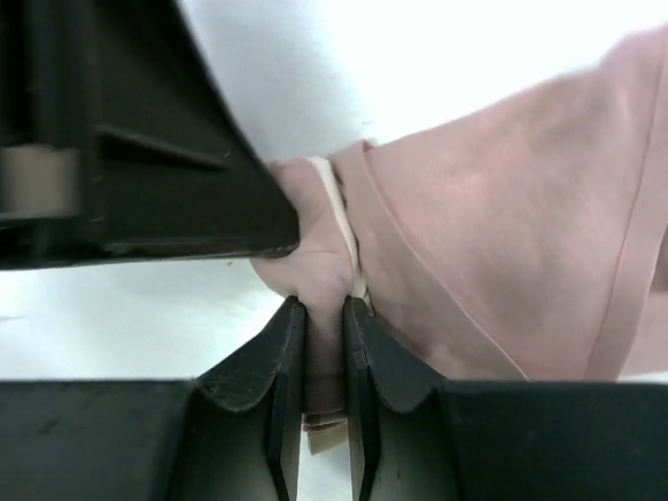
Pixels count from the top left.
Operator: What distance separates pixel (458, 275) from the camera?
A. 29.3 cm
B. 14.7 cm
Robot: B.
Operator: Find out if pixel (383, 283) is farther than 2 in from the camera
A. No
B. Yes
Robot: B.
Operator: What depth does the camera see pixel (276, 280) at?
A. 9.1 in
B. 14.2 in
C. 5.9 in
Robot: C.
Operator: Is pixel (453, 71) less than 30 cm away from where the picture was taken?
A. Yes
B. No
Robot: A.
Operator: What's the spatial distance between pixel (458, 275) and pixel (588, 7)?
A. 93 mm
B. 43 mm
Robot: A.
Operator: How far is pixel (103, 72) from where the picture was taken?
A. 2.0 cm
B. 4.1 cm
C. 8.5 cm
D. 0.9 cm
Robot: C.
